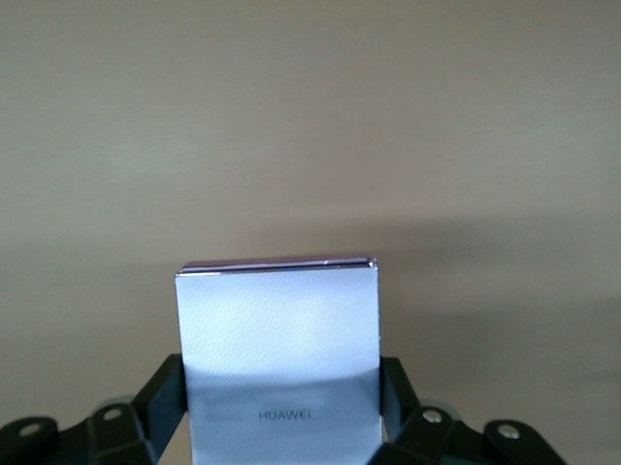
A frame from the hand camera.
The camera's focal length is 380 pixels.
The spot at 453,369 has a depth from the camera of twenty-four centimetres.
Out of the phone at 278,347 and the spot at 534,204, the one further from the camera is the spot at 534,204.
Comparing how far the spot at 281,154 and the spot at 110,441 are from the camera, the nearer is the spot at 110,441.
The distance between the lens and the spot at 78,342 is twenty-three centimetres.
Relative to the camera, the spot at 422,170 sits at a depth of twenty-three centimetres.
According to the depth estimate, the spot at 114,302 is twenty-three centimetres from the camera.
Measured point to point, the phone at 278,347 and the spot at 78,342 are seventeen centimetres apart.
